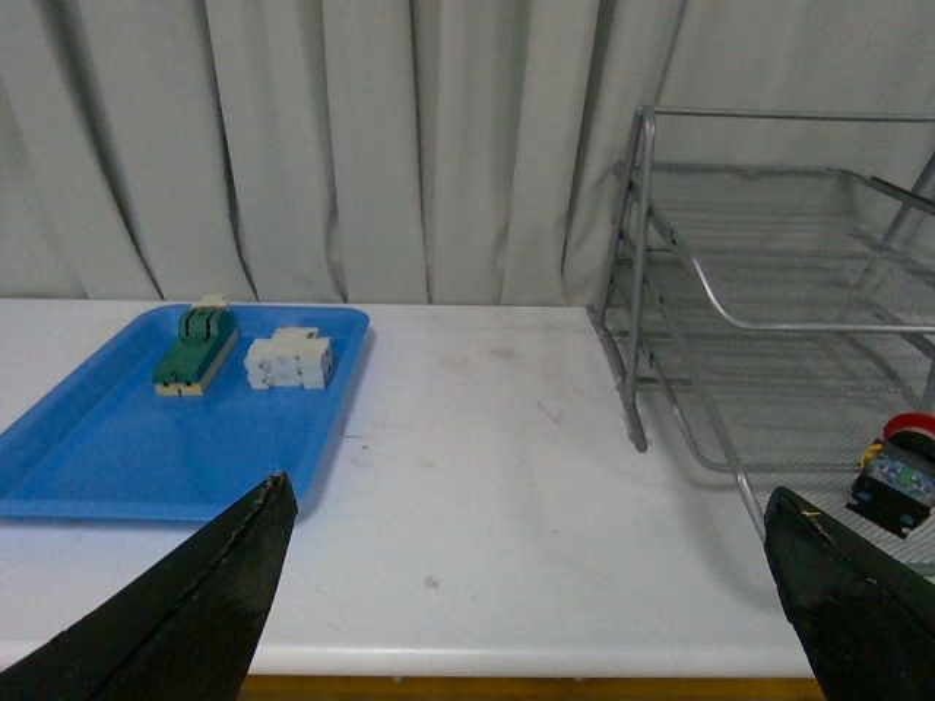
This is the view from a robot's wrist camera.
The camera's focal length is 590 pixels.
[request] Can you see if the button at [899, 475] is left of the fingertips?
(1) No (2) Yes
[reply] 1
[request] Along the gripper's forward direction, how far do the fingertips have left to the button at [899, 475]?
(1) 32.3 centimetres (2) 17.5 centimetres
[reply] 2
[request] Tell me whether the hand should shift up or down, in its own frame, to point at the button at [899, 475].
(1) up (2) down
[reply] 2
